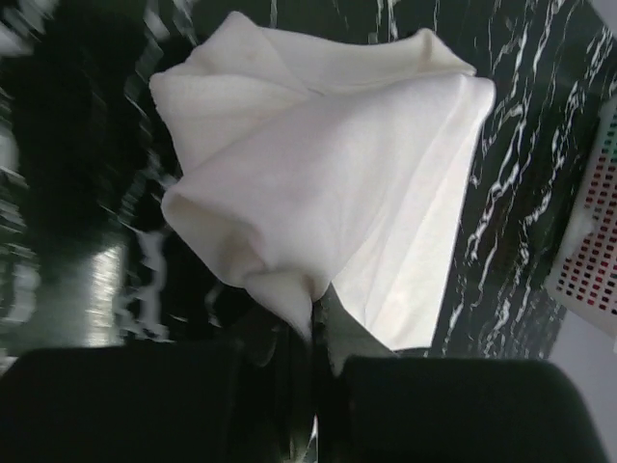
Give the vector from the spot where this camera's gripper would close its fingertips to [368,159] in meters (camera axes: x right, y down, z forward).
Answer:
(0.029, -0.054, 0.025)

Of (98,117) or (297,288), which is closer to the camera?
(297,288)

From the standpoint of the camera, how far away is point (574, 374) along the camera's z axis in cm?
67.7

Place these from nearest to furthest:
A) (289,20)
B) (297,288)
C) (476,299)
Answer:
(297,288), (289,20), (476,299)

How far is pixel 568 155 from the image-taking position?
458mm

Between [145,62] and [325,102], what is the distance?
7.9cm

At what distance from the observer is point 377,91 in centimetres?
17.8

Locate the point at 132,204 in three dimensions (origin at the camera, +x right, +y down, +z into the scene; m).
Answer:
(-0.082, -0.014, 0.173)

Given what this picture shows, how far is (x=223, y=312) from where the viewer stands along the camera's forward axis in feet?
0.723

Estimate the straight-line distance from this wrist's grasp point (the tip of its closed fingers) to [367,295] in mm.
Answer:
65

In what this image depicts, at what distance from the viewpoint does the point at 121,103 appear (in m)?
0.159

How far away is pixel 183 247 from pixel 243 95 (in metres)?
0.084

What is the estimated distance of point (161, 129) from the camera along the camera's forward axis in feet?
0.562

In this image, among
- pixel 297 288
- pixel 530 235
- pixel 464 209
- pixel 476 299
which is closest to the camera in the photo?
pixel 297 288

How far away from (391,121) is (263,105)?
0.199 ft

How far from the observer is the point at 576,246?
49.4 cm

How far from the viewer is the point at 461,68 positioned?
204mm

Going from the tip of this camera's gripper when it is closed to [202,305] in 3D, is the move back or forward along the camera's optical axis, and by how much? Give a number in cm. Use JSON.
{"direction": "forward", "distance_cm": 6.2}

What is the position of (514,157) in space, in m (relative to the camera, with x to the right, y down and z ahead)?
(0.207, -0.078, 0.378)

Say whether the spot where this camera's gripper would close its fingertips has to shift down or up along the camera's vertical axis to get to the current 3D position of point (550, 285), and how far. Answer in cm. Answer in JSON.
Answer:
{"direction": "down", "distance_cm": 5.1}

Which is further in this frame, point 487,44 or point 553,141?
point 553,141

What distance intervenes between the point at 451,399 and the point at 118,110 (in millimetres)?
172

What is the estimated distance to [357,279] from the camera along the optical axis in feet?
0.640

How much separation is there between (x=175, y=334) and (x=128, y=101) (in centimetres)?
12.1

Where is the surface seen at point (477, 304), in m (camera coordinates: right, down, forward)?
(0.190, 0.079, 0.424)

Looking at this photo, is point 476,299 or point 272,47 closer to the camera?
point 272,47

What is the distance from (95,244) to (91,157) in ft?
0.127
